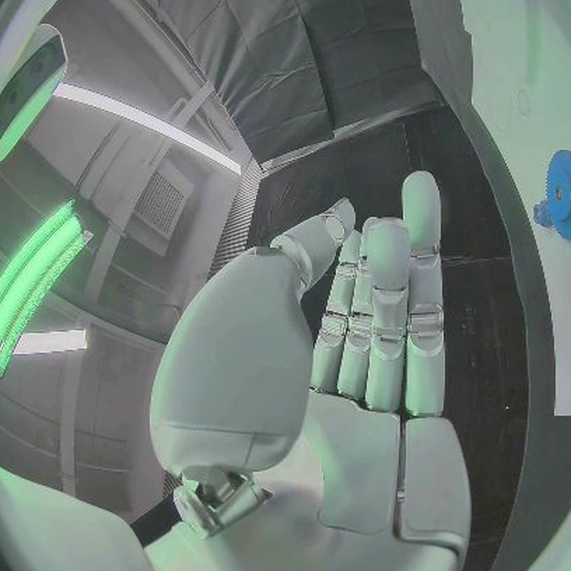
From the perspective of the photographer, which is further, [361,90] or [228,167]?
[228,167]

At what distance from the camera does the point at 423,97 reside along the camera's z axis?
60.6 centimetres

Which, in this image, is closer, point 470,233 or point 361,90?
point 470,233

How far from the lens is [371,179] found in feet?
2.58

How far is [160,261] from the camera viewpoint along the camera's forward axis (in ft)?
4.88

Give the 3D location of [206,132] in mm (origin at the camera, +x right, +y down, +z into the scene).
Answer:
(-959, -1440, 1886)

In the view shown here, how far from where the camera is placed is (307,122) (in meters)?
0.92

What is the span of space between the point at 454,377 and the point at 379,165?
797 millimetres

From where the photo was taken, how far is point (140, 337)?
1.21 meters

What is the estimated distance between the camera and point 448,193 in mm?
559

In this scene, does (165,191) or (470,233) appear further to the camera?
(165,191)

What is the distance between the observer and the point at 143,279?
1380mm

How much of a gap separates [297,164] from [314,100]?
0.38m

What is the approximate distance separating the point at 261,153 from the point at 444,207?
1126 millimetres

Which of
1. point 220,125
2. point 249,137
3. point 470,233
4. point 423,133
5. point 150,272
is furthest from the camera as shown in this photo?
point 220,125

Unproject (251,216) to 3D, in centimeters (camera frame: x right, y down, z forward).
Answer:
(-24.4, -38.9, 129.8)

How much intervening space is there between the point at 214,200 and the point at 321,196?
51.31 inches

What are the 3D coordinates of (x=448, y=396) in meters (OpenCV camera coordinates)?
(0.553, 0.312, 0.462)

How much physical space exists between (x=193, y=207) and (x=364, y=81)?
5.355 ft

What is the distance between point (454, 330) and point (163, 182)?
216.4 centimetres

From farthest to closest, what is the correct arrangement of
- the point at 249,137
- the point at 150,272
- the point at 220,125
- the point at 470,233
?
the point at 220,125
the point at 150,272
the point at 249,137
the point at 470,233

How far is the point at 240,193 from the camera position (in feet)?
4.96

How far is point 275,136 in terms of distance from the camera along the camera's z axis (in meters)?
1.06
